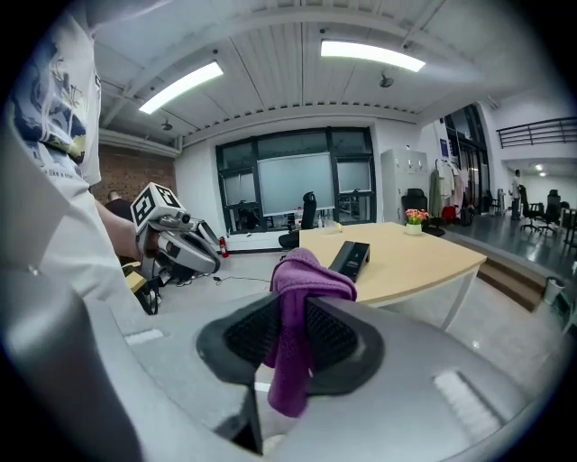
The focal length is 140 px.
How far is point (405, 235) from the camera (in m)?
0.816
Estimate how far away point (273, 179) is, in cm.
269.6
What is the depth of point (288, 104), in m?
1.904
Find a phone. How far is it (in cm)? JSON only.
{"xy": [349, 256], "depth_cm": 49.7}
